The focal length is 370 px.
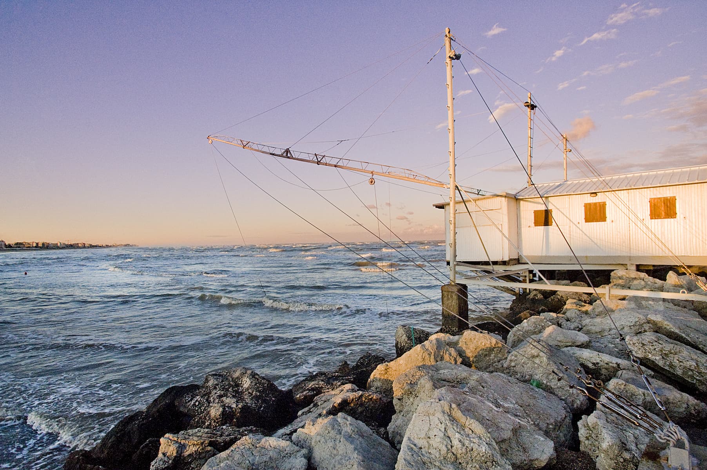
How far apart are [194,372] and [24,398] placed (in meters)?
3.99

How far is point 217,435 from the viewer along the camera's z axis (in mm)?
5688

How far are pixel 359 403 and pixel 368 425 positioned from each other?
504mm

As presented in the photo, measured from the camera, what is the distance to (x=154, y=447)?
21.0ft

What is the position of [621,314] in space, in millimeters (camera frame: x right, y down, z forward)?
(6340, 1888, 8844)

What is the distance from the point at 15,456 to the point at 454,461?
8201 mm

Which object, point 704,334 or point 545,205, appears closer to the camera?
point 704,334

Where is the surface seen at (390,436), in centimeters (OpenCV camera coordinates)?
(52, 284, 527)

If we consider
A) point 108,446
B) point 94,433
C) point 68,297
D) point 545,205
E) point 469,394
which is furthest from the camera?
point 68,297

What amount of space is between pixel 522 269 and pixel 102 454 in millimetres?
14714

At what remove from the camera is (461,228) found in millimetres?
18641

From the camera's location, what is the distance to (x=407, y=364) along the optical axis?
290 inches

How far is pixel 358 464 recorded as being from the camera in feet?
13.0

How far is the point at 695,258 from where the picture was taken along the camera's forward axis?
14453mm

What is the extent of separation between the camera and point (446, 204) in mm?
19438

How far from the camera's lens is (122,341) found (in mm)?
14812

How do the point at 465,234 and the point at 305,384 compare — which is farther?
the point at 465,234

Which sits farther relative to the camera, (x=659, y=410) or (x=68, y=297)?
(x=68, y=297)

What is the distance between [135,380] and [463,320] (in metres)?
9.68

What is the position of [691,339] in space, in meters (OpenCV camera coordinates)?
(6.55, 2.03, 7.23)

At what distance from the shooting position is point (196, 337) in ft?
50.8

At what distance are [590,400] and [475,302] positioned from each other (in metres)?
16.6

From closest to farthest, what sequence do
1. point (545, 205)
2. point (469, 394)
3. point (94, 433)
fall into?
point (469, 394) → point (94, 433) → point (545, 205)
